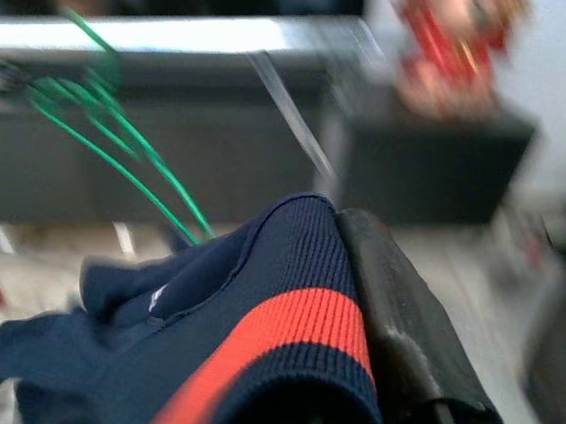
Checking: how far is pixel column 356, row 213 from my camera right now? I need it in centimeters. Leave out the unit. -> 8.9
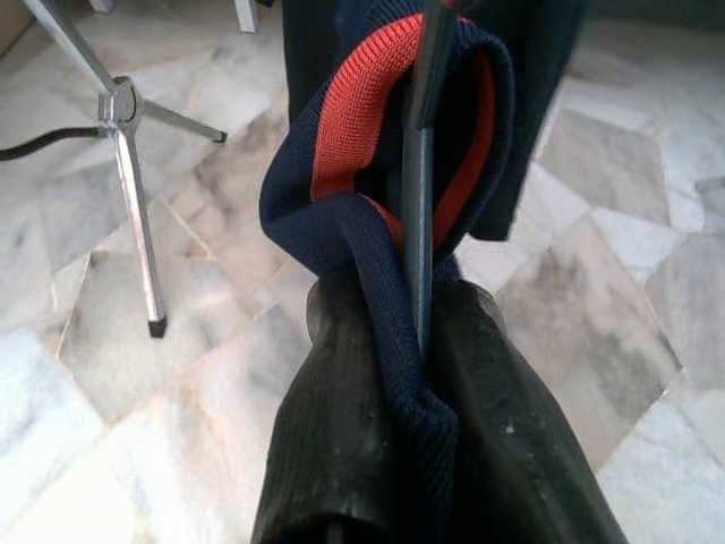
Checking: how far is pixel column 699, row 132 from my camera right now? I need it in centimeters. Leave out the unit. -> 105.1
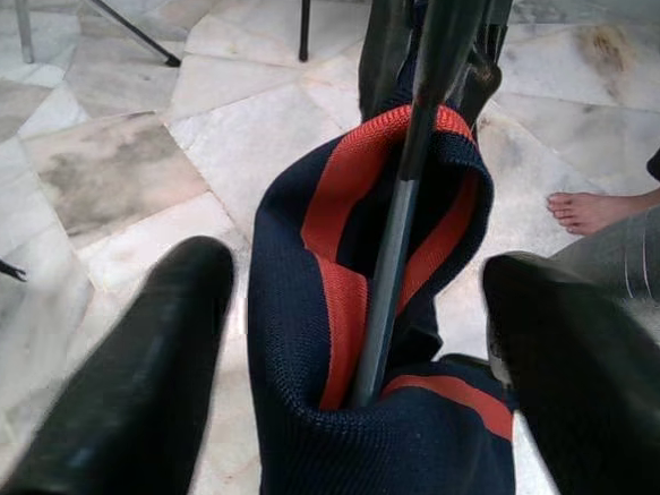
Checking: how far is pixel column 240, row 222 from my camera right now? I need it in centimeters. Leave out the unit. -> 95.7
